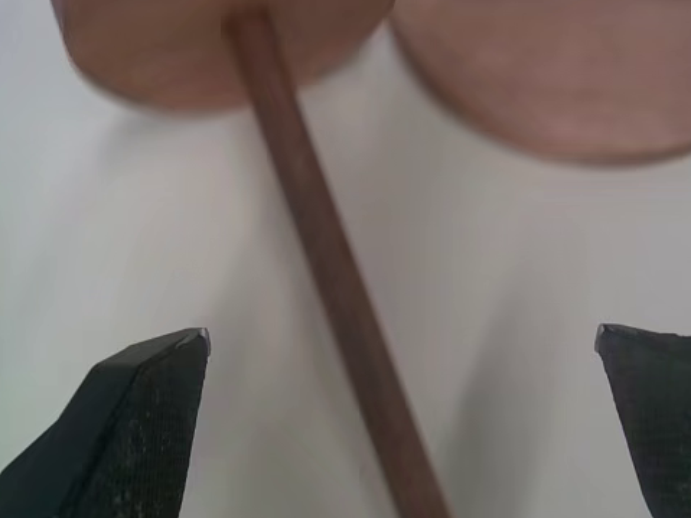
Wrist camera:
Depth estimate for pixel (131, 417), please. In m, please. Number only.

0.069

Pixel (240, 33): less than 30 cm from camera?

yes

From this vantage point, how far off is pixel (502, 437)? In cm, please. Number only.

15.6

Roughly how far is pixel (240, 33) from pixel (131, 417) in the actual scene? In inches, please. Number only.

4.2

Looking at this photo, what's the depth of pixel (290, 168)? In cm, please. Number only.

13.8

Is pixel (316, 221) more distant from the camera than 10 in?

no

